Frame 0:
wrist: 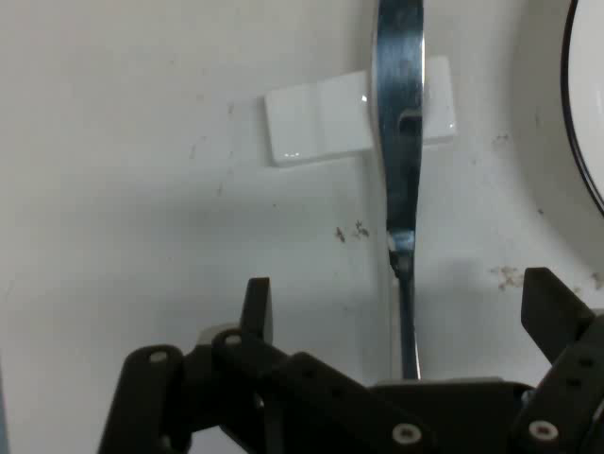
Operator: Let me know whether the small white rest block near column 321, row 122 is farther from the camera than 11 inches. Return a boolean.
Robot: false
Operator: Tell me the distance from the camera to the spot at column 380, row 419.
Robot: roughly 3.8 inches
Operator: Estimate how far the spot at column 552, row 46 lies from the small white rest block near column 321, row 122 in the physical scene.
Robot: roughly 3.5 inches
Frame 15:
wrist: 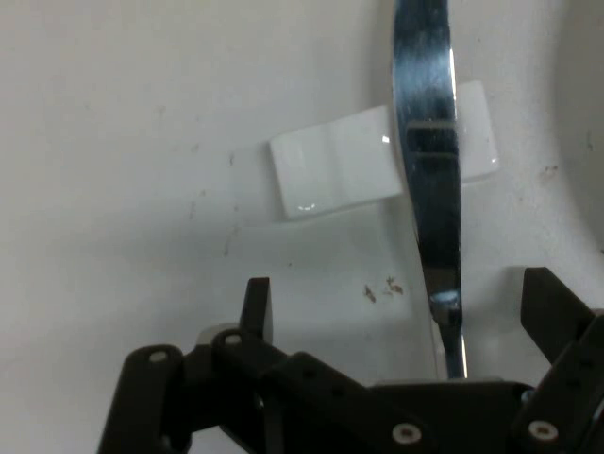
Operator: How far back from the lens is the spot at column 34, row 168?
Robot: roughly 8.7 inches
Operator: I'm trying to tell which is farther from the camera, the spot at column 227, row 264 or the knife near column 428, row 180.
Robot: the spot at column 227, row 264
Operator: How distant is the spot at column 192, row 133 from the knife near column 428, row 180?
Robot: roughly 3.4 inches
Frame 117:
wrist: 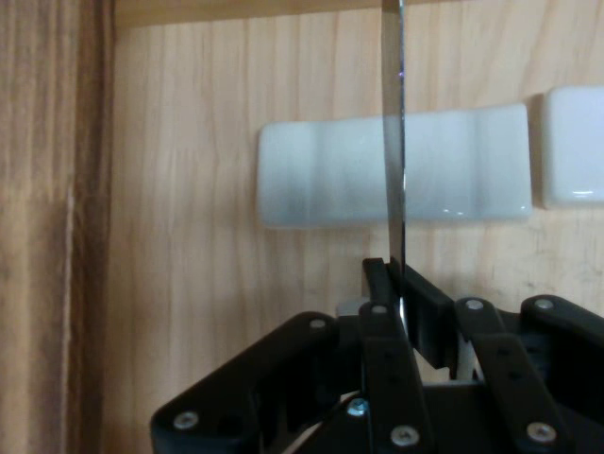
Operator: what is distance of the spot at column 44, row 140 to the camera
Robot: roughly 5.9 inches
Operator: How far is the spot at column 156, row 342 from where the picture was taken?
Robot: roughly 10.1 inches
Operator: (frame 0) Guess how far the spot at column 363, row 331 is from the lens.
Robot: roughly 9.1 inches
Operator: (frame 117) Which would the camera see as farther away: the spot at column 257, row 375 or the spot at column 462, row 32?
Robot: the spot at column 462, row 32
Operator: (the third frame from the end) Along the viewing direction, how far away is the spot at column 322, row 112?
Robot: roughly 8.6 inches
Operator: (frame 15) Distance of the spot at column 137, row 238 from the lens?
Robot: roughly 8.4 inches
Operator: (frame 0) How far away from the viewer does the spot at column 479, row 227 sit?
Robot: roughly 8.7 inches
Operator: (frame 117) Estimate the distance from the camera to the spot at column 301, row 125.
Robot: roughly 9.0 inches
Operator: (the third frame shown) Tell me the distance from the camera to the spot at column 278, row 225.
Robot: roughly 9.0 inches
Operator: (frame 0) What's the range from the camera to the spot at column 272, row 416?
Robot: roughly 4.7 inches
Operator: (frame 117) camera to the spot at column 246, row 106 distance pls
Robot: roughly 9.8 inches
